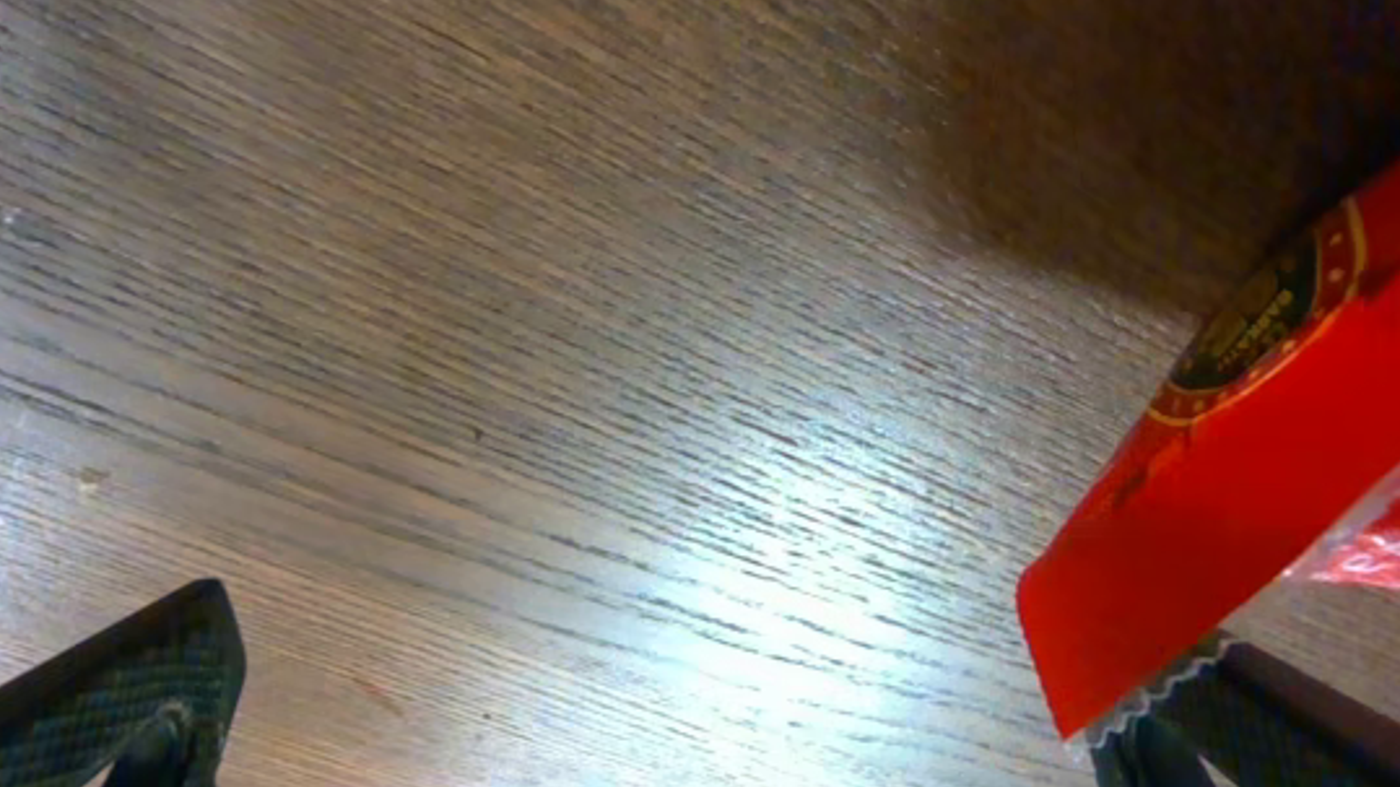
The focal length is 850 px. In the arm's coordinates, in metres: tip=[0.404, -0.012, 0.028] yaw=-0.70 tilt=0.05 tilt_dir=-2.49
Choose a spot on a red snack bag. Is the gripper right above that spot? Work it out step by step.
Red snack bag: at (1307, 448)
Spot straight below the gripper: (656, 430)
Error right in the image ≈ 0.057 m
Error up in the image ≈ 0.031 m, after correcting for the viewing angle (in raw pixels, the point is below the landing spot)
Image right, in the arm's axes = (cos(yaw), sin(yaw)) = (cos(-0.70), sin(-0.70)) = (0.765, -0.644)
Image up, in the arm's axes = (-sin(yaw), cos(yaw)) = (0.644, 0.765)
Move = error right * image right + error up * image up = 0.057 * (0.765, -0.644) + 0.031 * (0.644, 0.765) = (0.064, -0.013) m
Goal = tip + move = (0.404, -0.012) + (0.064, -0.013) = (0.468, -0.025) m
Distance to move = sqrt(0.064^2 + (-0.013)^2) = 0.065 m
Lined up (within 0.02 m)? 0.065 >= 0.02, so no
